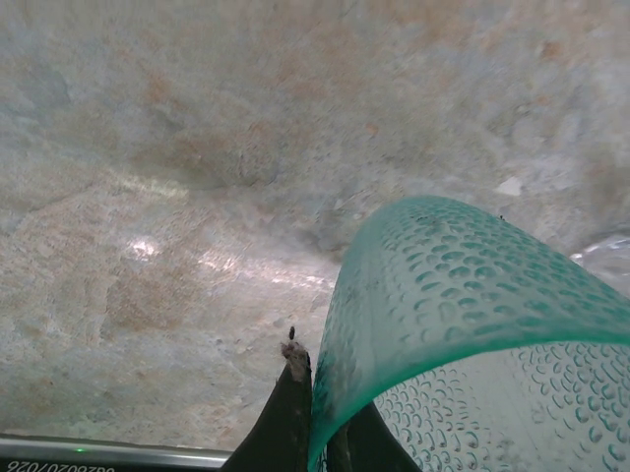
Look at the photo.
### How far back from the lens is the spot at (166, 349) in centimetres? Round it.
17 cm.

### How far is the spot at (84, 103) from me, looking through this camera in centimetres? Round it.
13 cm.

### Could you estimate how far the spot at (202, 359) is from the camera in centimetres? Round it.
17 cm.

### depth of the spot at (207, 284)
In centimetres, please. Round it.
16 cm.

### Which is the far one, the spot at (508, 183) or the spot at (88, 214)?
The spot at (508, 183).

